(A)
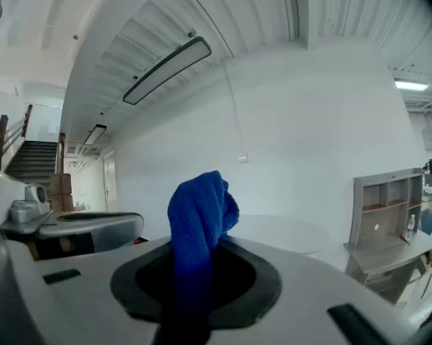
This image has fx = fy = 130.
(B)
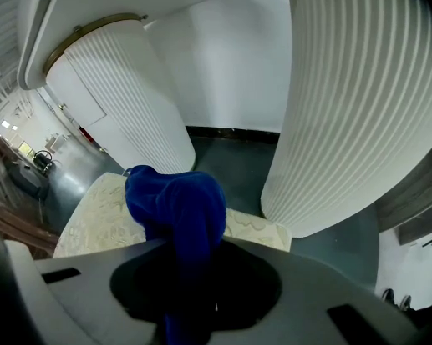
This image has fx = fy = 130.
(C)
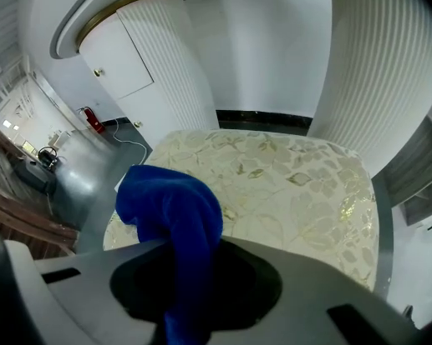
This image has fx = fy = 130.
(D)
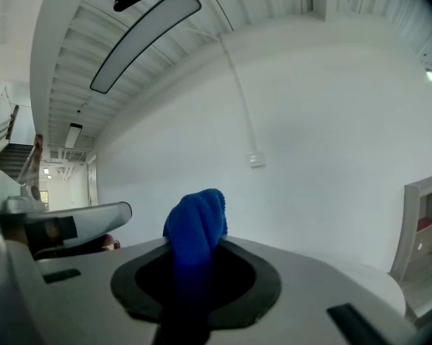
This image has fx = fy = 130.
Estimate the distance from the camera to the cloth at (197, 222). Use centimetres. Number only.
8.7
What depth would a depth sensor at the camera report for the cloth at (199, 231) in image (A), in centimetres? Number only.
8.1
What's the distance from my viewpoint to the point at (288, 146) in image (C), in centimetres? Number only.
14.9
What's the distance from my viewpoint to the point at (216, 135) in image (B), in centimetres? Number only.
82.1
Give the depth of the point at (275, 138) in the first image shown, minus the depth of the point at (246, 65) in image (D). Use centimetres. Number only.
33.9
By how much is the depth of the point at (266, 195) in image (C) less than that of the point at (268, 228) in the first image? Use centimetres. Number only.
102.7
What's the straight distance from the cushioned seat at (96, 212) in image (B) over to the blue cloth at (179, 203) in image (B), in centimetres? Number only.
16.8
